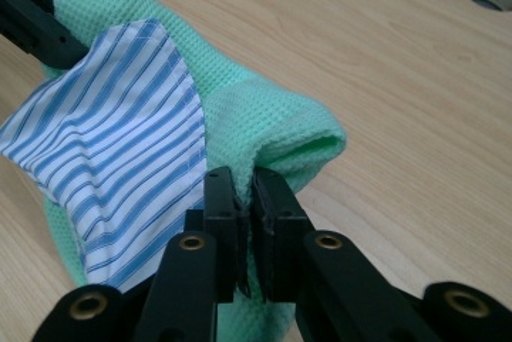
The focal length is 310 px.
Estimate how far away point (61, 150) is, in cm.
13.5
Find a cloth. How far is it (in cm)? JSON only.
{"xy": [103, 136], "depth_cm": 14.3}
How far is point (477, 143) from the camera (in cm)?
20.0
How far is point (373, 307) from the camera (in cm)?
5.0
